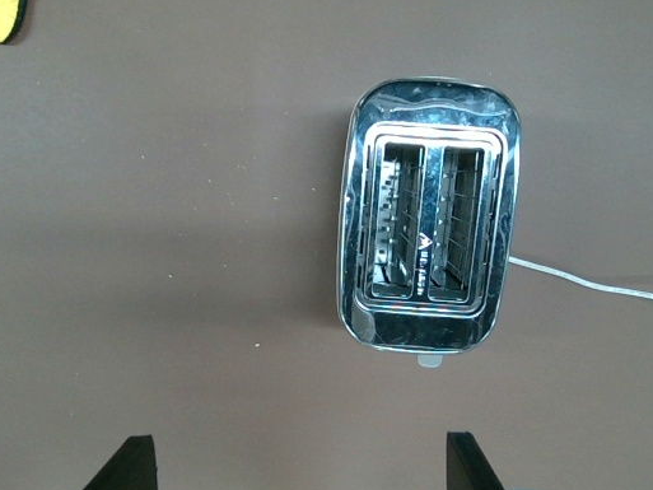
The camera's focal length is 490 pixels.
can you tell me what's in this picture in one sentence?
a shiny two-slot toaster with a white cord sits on a plain brownish-grey surface with some crumbs, with two dark gripper fingers at the bottom edge and a bit of something yellow and black in the top left corner.
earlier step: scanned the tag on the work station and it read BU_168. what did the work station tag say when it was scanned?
BU_168
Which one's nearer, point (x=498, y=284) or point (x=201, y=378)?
point (x=498, y=284)
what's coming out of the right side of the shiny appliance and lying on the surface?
a white cord
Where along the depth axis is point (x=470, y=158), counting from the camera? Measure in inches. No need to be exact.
19 inches
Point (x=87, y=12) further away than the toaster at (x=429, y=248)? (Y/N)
Y
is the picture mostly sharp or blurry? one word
sharp
